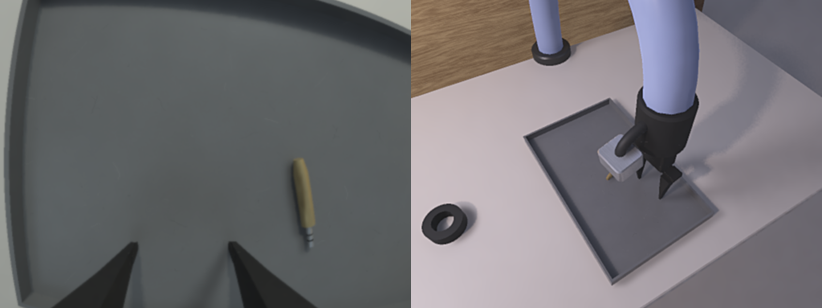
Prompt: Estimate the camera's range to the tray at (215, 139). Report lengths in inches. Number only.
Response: 5.2

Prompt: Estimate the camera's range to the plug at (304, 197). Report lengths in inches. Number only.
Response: 5.2

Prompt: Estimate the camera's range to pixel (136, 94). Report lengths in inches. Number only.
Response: 5.0

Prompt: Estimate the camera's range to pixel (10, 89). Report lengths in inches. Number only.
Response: 4.2

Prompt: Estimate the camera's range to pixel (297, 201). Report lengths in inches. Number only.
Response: 5.5

